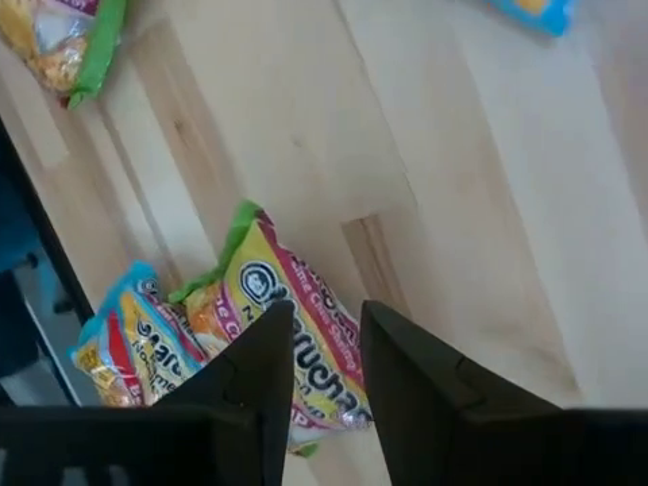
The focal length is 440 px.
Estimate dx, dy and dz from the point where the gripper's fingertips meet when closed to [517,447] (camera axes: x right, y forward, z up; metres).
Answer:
(0.019, -0.063, -0.002)

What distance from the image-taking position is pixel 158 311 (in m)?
0.270

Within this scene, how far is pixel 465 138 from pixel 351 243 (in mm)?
81

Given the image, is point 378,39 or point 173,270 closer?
point 378,39

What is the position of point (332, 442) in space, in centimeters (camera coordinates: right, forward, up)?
(0.5, 29.5, -13.5)

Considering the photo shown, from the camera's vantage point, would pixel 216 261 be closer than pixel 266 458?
No

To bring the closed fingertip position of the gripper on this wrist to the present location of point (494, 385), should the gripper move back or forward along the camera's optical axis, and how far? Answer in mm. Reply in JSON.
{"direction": "back", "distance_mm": 43}

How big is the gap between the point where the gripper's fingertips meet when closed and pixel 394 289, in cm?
14.6

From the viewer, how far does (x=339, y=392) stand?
210mm

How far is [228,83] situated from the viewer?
25.2 cm

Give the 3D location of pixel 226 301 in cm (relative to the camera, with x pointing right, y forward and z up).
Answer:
(-5.3, 23.0, -3.1)

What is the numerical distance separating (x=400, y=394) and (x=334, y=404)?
0.144m

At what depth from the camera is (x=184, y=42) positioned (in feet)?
0.835

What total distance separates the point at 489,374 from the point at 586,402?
20.1 centimetres

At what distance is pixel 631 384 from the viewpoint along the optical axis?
220 millimetres

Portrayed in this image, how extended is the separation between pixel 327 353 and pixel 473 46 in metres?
0.158

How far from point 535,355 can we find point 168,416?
23.7 centimetres

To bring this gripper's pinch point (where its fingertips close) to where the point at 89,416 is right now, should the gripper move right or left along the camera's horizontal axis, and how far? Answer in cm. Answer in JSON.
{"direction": "left", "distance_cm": 2.0}

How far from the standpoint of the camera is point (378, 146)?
232mm

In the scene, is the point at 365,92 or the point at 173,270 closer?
the point at 365,92

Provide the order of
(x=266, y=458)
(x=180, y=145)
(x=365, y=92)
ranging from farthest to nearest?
(x=180, y=145)
(x=365, y=92)
(x=266, y=458)

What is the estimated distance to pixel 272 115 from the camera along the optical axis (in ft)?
0.814

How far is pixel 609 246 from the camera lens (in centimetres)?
20.9

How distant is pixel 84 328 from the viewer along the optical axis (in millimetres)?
308

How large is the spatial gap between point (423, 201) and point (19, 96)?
0.306m

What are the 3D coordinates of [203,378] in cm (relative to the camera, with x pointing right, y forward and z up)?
(-1.9, 6.6, -2.1)

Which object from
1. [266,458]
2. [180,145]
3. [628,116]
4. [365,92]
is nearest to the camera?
[266,458]
